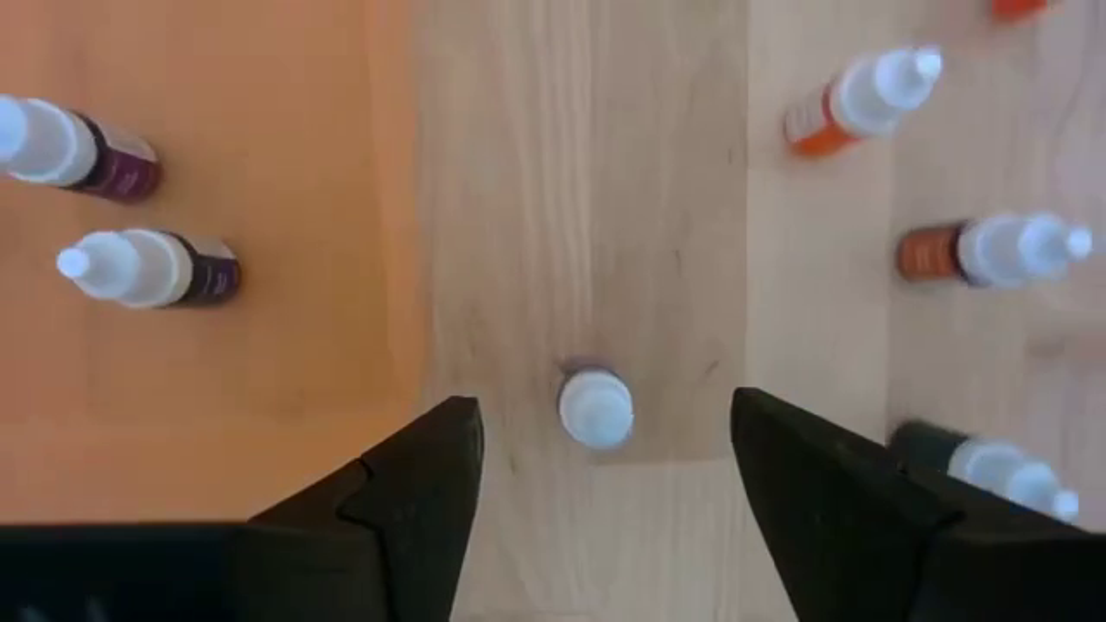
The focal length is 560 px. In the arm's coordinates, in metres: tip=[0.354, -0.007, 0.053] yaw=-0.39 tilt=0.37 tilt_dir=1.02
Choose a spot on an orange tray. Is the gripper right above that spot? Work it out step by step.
Orange tray: pixel (260, 380)
Spot straight below the gripper: (600, 397)
Offset right in the image ≈ -0.089 m
Offset up in the image ≈ 0.000 m
Image right, in the arm's axes = (cos(yaw), sin(yaw)) = (cos(-0.39), sin(-0.39)) = (0.925, -0.380)
Image up, in the arm's axes = (-sin(yaw), cos(yaw)) = (0.380, 0.925)
Move = offset right * image right + offset up * image up = -0.089 * (0.925, -0.380) + 0.000 * (0.380, 0.925) = (-0.082, 0.034) m
New position = tip + move = (0.354, -0.007) + (-0.082, 0.034) = (0.272, 0.027) m
Distance to move = sqrt((-0.082)^2 + 0.034^2) = 0.089 m
Lined up (within 0.02 m)? 0.089 >= 0.02, so no
